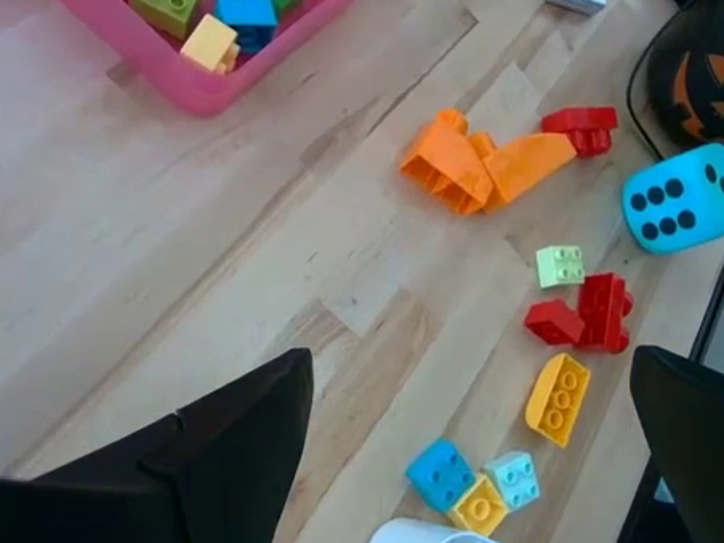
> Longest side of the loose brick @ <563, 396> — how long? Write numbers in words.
Six centimetres.
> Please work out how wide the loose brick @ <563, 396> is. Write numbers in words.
Four centimetres.
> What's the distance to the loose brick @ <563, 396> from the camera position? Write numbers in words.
Forty centimetres.
